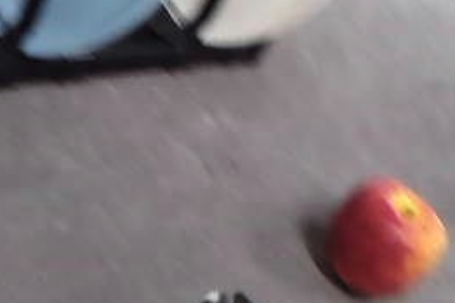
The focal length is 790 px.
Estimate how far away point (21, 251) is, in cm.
43.5
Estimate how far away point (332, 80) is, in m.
0.713
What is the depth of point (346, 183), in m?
0.611
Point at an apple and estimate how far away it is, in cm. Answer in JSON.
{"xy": [384, 239], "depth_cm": 48.8}
